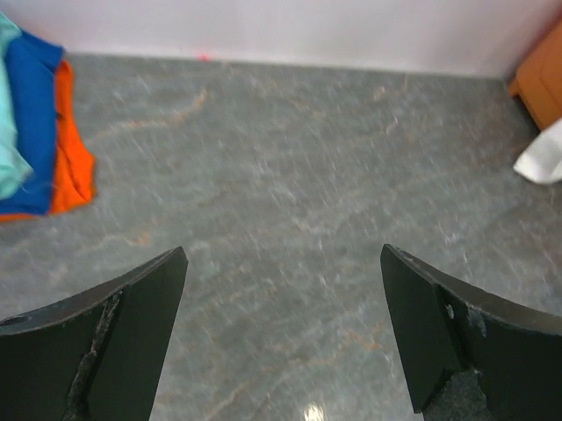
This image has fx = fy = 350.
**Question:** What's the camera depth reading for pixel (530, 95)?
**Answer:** about 0.571m

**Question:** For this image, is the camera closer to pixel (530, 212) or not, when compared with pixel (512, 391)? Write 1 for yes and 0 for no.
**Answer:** 0

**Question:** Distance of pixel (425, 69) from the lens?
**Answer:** about 0.590m

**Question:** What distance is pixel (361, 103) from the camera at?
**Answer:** about 0.514m

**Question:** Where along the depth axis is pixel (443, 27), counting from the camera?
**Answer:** about 0.529m

